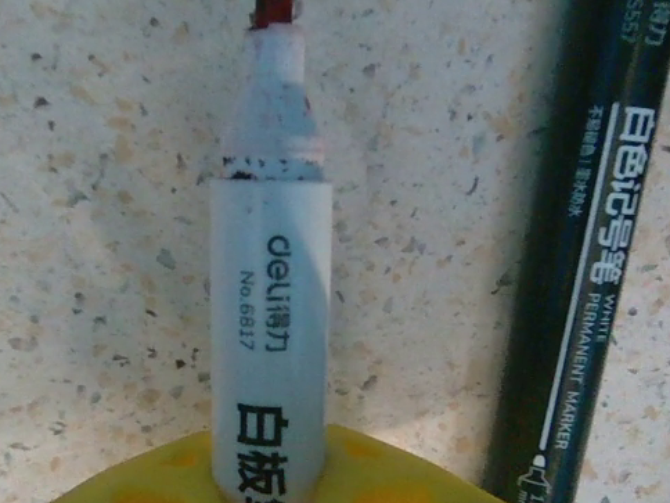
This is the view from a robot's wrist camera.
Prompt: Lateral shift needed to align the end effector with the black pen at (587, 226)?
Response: 1.9 inches right

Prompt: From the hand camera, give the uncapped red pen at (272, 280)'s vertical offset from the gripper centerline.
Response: 1.6 inches up

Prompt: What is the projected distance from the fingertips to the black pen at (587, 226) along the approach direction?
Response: ~0.3 inches

